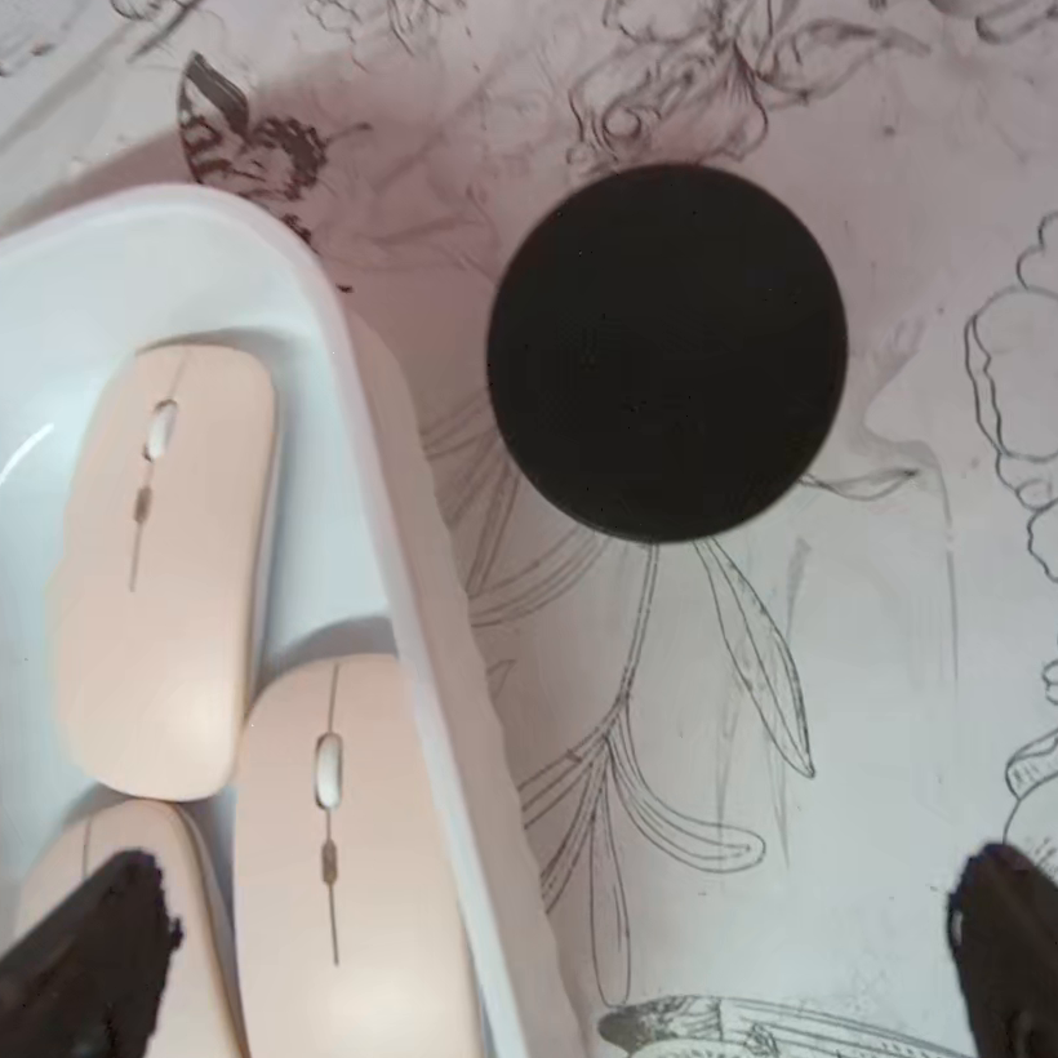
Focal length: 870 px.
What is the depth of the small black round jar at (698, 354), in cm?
16.5
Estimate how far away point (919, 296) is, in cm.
21.5
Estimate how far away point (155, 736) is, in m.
0.220
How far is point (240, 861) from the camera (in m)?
0.209
